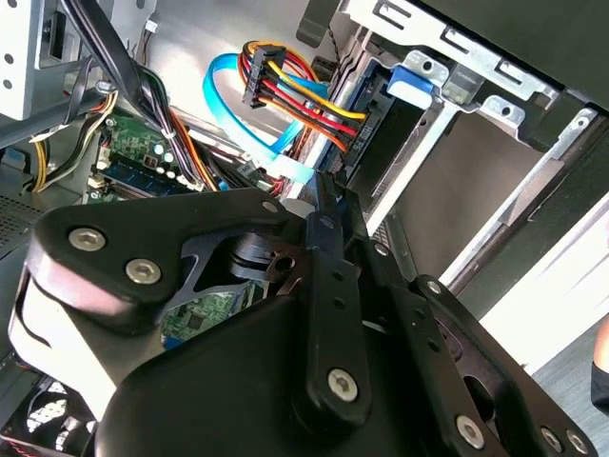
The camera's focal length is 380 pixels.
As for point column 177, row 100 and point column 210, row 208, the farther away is point column 177, row 100.
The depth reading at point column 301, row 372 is 6 cm.
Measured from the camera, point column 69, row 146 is 32 cm away.
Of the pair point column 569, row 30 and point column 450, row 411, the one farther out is point column 569, row 30.
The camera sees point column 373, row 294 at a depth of 10 cm.
